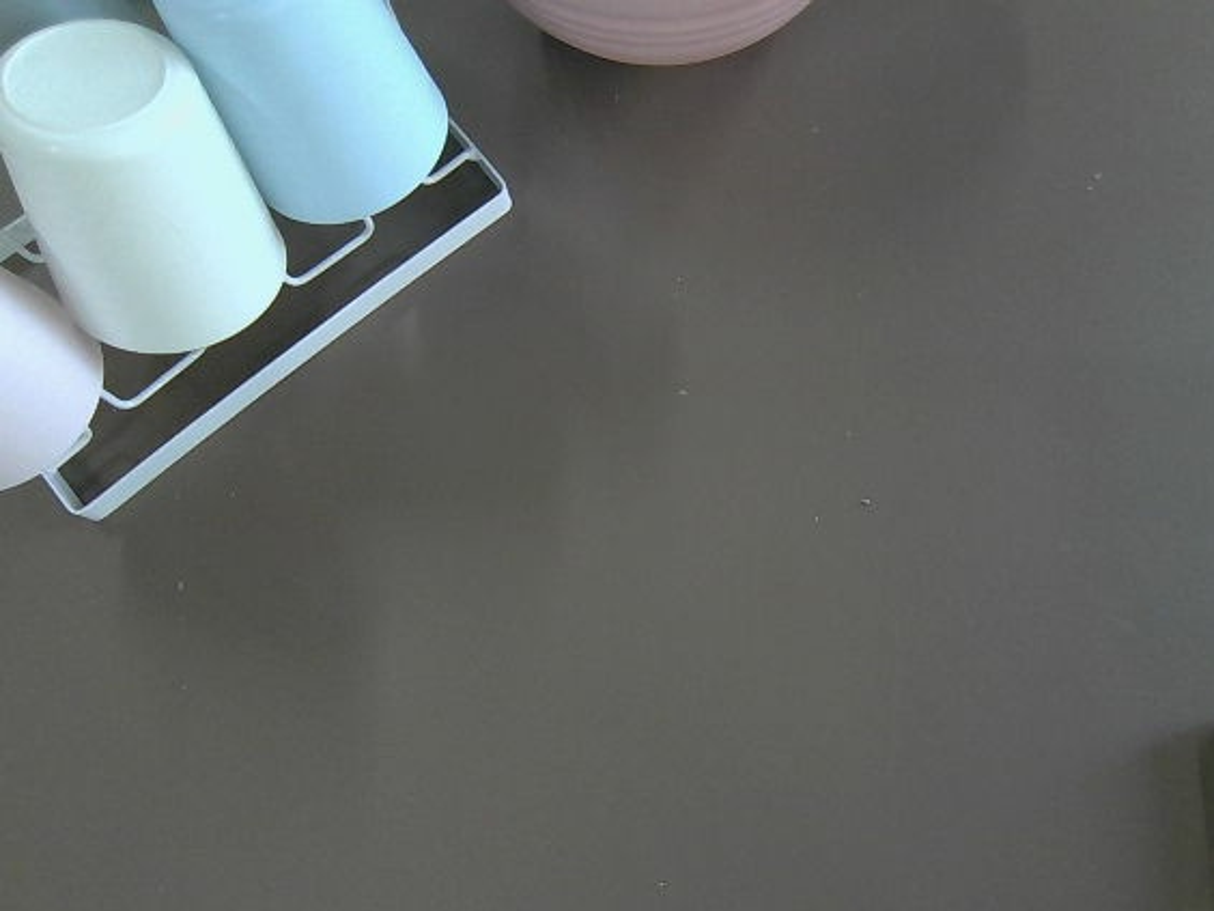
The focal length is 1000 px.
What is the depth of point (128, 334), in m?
0.335
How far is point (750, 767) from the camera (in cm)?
39.7
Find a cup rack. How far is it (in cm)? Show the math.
Pixel: (293, 352)
Endpoints: (45, 479), (478, 149)
Apparent span = sqrt((478 - 45)^2 + (479 - 149)^2) = 544 px
Actual span: about 23.0 cm
Depth = focal length * actual span / apparent span = 1000 * 23.0 / 544 = 42.3 cm
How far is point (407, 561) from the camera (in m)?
0.415
